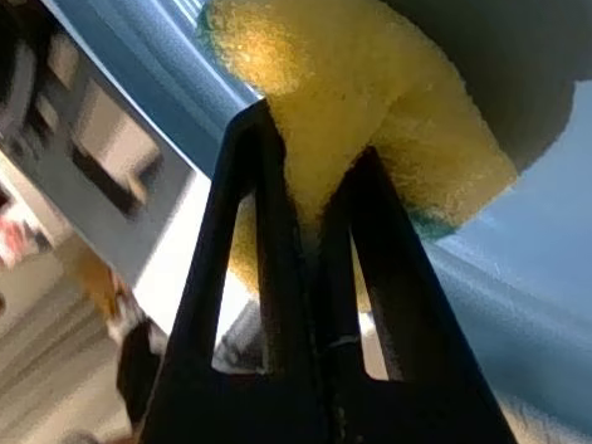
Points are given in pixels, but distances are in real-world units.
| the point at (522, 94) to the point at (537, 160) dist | 1.6 cm |
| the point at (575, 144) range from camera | 14.2 cm |
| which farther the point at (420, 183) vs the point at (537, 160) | The point at (537, 160) |
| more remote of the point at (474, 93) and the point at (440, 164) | The point at (474, 93) |
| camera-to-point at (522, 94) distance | 14.1 cm |
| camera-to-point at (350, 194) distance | 11.8 cm |
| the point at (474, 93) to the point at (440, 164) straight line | 2.7 cm |
